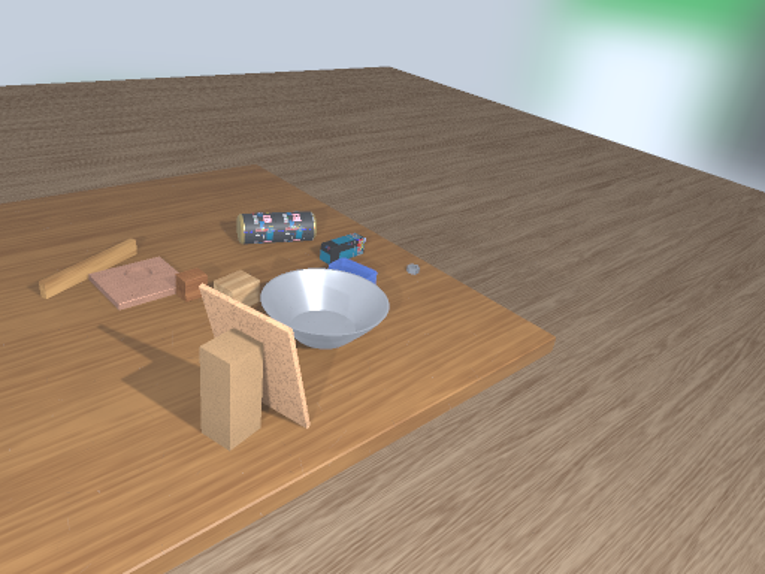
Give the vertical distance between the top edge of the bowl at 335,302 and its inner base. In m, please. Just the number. 0.047
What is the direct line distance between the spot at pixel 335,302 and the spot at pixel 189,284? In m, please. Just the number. 0.214
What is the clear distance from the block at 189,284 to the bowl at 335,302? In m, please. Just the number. 0.103
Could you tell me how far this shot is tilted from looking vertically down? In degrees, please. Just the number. 61
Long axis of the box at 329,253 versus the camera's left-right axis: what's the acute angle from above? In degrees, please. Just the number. 46
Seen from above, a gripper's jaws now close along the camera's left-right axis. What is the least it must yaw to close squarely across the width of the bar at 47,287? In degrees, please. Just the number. 20
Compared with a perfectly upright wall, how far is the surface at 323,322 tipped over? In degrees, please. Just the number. 90
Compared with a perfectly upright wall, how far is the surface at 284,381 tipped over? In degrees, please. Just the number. 16
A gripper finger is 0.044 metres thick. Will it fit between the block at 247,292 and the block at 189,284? no
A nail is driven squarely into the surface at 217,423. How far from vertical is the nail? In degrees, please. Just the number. 90
